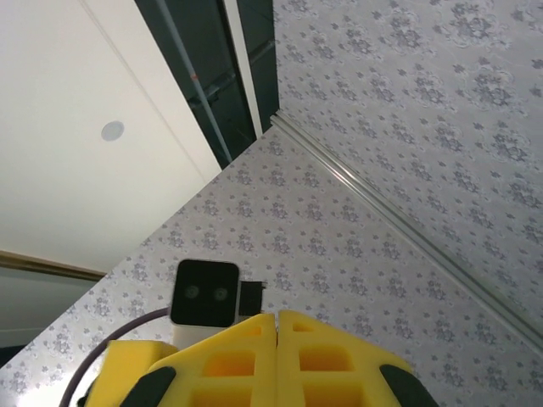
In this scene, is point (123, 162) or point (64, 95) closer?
point (64, 95)

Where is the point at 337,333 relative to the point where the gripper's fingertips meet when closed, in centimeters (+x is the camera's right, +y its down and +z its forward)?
(1.4, -0.5, -1.6)

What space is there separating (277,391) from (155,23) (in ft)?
7.101

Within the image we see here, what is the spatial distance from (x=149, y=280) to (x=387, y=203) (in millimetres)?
600

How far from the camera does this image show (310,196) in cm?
84.1

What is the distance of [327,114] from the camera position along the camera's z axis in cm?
71.7

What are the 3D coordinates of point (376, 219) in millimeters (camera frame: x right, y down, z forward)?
(254, 37, 811)

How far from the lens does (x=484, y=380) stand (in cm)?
68.4

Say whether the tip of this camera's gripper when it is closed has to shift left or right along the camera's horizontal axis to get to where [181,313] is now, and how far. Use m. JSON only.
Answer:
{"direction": "left", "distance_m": 0.058}

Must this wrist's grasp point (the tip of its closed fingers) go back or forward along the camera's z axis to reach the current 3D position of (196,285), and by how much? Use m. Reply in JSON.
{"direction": "forward", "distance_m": 0.118}

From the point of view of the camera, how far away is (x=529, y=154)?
16.41 inches

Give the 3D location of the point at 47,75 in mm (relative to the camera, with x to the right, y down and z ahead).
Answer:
(-1001, -569, 1455)

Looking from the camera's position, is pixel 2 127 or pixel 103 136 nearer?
pixel 2 127

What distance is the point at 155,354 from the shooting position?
121mm

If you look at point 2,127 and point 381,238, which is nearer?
point 381,238

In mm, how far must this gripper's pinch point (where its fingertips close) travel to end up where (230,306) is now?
124

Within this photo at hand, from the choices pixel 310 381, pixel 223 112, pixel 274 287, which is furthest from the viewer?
pixel 223 112

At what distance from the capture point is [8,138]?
1.515 m

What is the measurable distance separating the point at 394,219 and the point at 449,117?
14.01 inches

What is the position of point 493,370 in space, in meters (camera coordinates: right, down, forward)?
(0.464, 0.351, 0.689)

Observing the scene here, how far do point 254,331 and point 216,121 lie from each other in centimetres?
297.3

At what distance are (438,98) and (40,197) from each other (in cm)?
209.9

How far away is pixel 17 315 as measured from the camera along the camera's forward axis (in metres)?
2.396

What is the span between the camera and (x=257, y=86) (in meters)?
2.989

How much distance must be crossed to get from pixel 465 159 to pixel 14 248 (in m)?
2.396

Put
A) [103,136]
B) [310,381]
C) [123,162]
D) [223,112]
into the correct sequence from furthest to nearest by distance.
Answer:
[223,112]
[123,162]
[103,136]
[310,381]

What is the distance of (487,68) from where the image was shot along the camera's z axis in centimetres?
38.0
